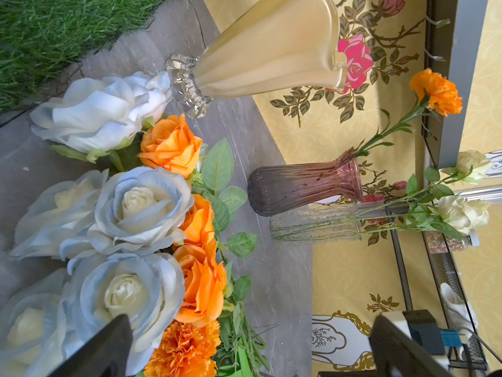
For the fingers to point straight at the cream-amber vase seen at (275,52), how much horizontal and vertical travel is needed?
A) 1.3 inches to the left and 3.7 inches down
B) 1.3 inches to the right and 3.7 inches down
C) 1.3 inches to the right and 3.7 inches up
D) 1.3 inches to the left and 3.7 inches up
C
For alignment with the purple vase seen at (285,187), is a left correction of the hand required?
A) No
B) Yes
A
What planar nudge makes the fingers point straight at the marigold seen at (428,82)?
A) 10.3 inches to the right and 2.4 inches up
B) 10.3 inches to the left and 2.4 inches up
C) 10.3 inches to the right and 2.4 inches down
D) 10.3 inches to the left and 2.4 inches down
A
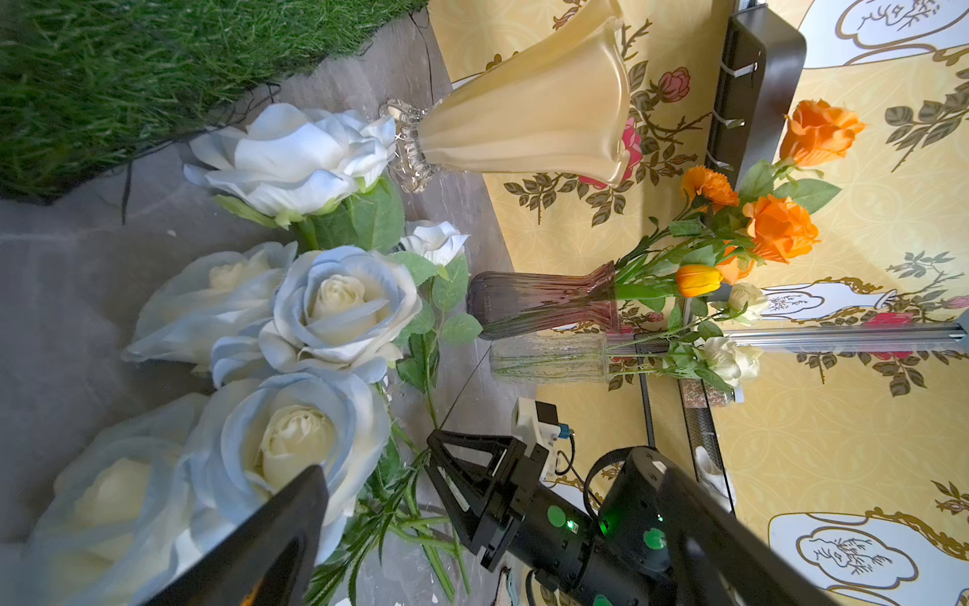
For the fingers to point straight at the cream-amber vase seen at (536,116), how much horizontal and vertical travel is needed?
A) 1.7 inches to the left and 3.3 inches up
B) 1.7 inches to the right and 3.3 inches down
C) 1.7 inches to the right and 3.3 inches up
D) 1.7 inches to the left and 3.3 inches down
C
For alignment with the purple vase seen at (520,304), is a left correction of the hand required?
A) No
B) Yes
A
